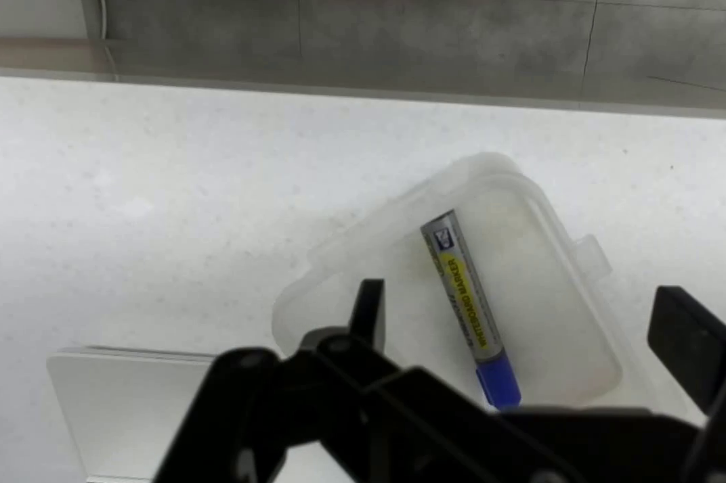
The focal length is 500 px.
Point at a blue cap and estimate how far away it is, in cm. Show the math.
Position in the image: (500, 381)
Edges: (483, 389), (514, 376)
Size in the image = sqrt((514 - 483)^2 + (389 - 376)^2) = 34 px
Physical size: about 1.8 cm
Depth = focal length * physical size / size in the image = 500 * 1.8 / 34 = 26.5 cm
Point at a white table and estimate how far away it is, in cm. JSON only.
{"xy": [162, 203], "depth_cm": 26.5}
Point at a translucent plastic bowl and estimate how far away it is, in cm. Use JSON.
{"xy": [554, 318], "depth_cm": 27.6}
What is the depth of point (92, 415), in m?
0.299
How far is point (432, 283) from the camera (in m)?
0.273
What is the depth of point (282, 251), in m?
0.271
